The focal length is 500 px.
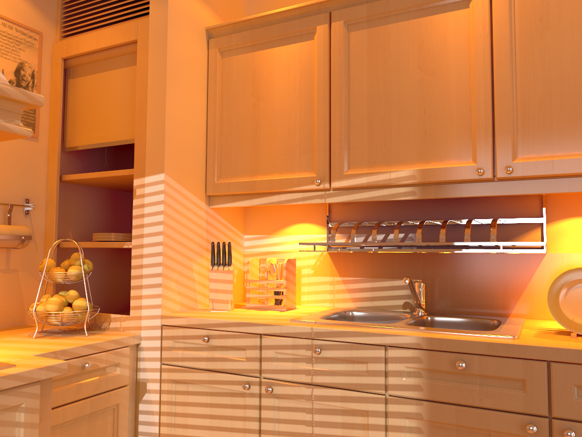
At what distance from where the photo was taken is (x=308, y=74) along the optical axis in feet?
6.73

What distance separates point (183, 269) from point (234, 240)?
15.7 inches

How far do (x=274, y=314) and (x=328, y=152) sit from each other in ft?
2.22

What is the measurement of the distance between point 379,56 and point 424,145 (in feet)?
1.29

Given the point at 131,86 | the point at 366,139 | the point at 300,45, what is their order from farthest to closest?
the point at 131,86 > the point at 300,45 > the point at 366,139

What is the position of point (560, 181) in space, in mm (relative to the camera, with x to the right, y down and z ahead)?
(874, -119, 1633)

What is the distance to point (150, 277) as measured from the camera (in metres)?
2.01

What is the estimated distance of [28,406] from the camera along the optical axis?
1408 mm

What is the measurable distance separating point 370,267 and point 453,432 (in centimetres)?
86

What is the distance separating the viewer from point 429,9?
6.04ft

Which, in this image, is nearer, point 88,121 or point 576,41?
point 576,41

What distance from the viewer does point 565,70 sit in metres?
1.63

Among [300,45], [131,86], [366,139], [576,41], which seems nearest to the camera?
[576,41]

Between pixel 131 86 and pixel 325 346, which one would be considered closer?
pixel 325 346

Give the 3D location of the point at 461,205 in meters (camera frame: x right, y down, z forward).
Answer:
(0.70, -0.05, 2.06)

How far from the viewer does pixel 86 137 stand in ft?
7.61

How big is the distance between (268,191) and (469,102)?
846 mm

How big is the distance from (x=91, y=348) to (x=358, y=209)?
1.22 meters

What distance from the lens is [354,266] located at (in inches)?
88.5

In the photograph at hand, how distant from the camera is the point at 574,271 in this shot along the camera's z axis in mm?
1565

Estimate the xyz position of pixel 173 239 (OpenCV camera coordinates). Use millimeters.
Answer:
(-479, 87, 2047)

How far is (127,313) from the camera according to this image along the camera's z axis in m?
2.67

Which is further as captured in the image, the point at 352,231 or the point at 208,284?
the point at 208,284
